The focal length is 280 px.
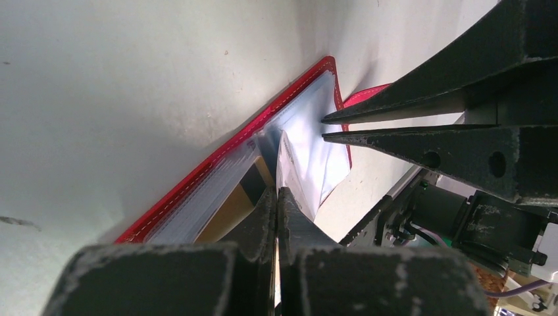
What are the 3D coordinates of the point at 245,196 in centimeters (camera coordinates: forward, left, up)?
(13.9, 1.7, -1.8)

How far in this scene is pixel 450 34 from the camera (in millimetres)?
324

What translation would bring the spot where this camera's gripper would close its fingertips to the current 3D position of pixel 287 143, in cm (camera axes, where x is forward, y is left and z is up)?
(1.5, -0.5, 2.7)

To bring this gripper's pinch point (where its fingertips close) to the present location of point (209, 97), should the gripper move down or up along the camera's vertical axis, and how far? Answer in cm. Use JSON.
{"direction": "up", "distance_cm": 4.5}

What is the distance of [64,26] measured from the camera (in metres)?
0.082

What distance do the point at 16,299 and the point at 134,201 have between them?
4.7cm

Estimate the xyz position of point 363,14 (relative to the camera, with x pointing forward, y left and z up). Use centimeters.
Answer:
(18.7, -5.5, 9.6)

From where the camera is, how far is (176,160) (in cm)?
12.2

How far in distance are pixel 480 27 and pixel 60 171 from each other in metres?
0.144

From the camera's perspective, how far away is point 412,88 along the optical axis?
12.2cm

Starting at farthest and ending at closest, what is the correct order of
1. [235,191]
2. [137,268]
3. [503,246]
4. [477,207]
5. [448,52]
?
[477,207], [503,246], [235,191], [448,52], [137,268]

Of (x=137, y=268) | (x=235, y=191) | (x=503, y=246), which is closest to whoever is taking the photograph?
(x=137, y=268)

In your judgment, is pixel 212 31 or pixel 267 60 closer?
pixel 212 31

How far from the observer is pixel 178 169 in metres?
0.124

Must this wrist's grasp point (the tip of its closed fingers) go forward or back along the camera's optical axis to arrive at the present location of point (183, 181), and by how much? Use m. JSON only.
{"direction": "back", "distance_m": 0.023}

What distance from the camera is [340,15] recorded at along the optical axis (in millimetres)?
170

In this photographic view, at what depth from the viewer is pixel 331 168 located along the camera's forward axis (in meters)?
0.210

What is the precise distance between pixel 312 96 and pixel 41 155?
130mm

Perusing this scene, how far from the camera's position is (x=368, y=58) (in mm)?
210

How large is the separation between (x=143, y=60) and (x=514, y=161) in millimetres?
120

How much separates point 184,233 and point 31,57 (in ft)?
0.256

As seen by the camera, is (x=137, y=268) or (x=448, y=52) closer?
(x=137, y=268)

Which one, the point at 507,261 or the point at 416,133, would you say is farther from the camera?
the point at 507,261

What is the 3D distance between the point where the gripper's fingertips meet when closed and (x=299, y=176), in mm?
36

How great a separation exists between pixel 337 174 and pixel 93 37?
0.174 metres

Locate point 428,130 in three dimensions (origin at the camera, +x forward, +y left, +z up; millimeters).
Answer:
(116, -61, 12)

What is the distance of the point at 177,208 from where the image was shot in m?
0.124
